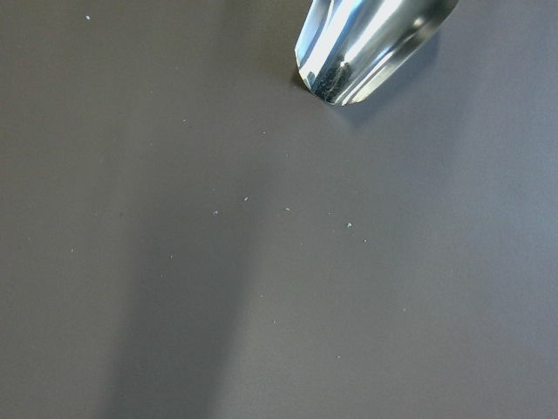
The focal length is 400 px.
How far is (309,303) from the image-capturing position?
327mm

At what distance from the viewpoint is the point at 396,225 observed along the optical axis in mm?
325

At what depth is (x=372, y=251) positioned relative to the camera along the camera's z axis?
32.6 cm

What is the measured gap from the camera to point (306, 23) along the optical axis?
305mm

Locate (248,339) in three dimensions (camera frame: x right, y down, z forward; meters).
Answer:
(-0.025, 0.106, 0.328)

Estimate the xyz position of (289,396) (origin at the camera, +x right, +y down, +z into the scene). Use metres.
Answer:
(0.007, 0.152, 0.326)

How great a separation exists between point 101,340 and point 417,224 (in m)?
0.274

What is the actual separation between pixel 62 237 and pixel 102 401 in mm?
138

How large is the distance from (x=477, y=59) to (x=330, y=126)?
0.130 meters

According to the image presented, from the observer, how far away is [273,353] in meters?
0.327

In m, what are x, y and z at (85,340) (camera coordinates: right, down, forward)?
(-0.161, 0.109, 0.332)

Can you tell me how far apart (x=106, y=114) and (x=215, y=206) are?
0.119 meters

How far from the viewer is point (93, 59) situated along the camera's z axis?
0.336 meters

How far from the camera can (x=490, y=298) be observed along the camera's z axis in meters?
0.322

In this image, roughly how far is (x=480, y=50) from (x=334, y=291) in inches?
8.97

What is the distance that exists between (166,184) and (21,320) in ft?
0.545

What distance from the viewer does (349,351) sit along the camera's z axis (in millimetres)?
325

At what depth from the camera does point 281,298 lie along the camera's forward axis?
32.7 centimetres
